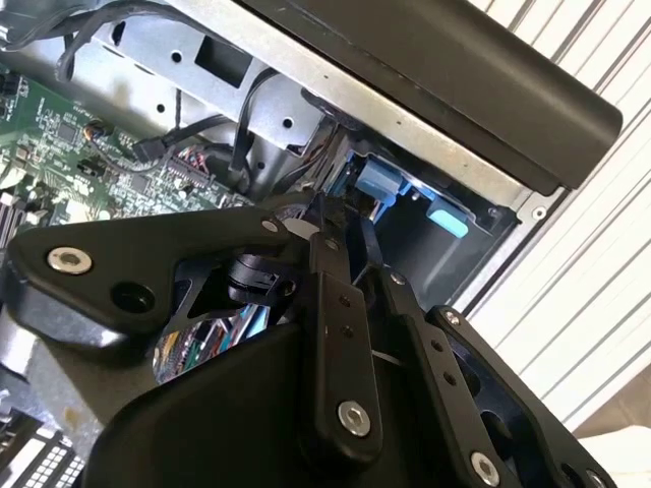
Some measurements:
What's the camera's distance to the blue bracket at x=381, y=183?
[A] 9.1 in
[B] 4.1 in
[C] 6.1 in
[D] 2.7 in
[C] 6.1 in
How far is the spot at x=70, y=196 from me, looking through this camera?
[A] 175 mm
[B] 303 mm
[B] 303 mm
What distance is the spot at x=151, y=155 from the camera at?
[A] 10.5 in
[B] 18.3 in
[A] 10.5 in
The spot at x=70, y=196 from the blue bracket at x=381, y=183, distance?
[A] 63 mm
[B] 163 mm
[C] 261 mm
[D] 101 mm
[C] 261 mm
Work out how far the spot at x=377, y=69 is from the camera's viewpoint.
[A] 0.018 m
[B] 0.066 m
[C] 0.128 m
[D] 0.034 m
[C] 0.128 m
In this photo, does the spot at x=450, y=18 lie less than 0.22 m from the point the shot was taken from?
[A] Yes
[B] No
[A] Yes
